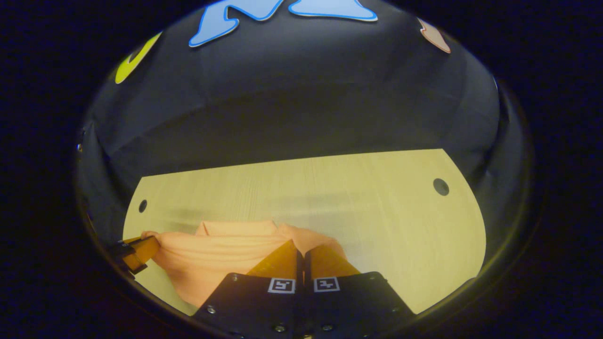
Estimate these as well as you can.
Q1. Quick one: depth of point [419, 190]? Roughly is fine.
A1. From where the picture was taken, point [419, 190] is about 25 cm away.

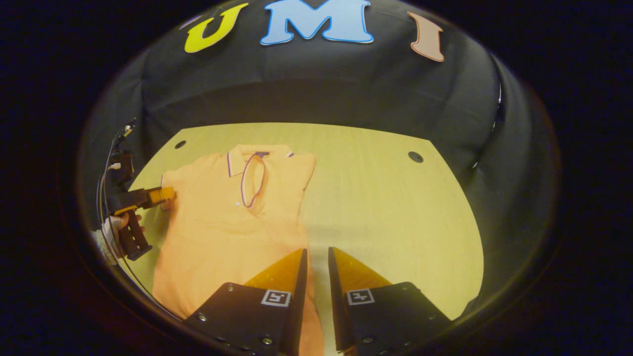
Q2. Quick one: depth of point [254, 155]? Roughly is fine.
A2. From where the picture was taken, point [254, 155] is about 35 cm away.

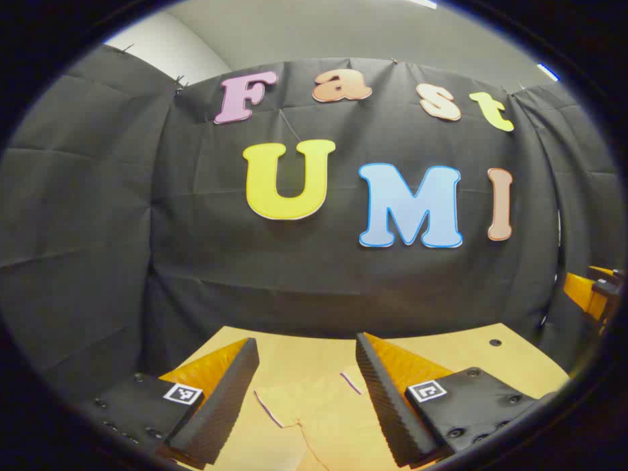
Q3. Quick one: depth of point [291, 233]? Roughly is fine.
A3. From where the picture was taken, point [291, 233] is about 76 cm away.

